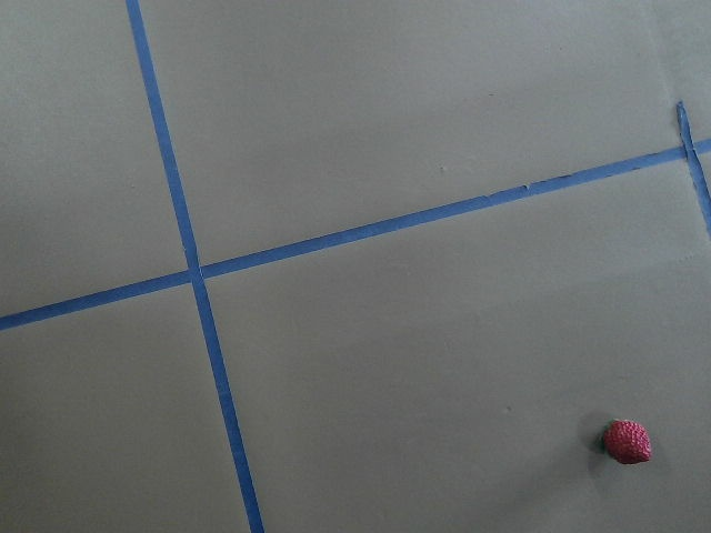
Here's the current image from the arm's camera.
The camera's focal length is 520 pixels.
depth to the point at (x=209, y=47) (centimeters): 40.9
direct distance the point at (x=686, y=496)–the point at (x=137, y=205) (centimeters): 47.5
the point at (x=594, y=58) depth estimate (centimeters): 41.1
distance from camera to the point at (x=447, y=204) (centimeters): 40.3
